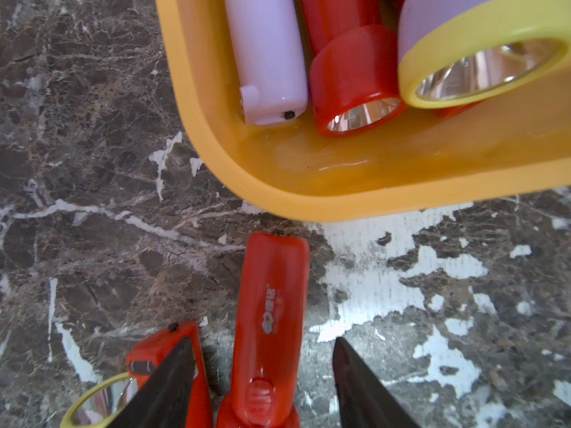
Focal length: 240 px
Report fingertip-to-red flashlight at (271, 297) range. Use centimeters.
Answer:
About 2.3 cm from the red flashlight at (271, 297).
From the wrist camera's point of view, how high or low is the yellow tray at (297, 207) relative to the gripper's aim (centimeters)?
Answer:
5.3 cm up relative to the gripper axis.
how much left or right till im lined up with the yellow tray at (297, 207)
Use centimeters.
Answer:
Roughly 1.2 cm right for the yellow tray at (297, 207).
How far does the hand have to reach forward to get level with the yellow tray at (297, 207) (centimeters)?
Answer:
Close to 1.0 cm.
